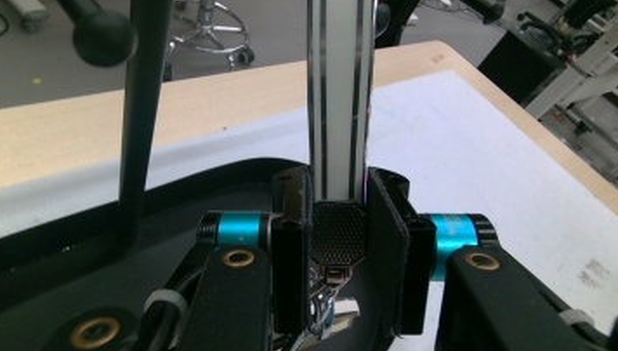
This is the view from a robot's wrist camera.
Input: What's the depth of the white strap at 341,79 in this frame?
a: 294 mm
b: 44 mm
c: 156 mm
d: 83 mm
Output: d
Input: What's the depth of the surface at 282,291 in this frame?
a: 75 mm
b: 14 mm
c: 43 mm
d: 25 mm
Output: a
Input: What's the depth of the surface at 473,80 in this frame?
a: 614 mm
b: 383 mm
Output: a
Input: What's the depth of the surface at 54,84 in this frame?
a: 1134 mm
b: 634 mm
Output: a
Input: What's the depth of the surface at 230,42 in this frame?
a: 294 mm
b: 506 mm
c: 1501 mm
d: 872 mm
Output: c
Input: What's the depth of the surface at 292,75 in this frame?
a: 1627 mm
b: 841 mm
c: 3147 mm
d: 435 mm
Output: d
